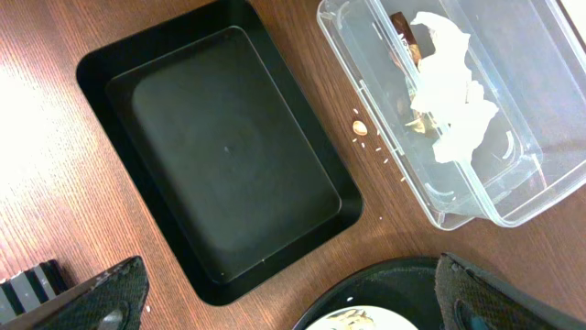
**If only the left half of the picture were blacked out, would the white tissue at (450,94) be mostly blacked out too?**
no

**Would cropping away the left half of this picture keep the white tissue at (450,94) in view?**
yes

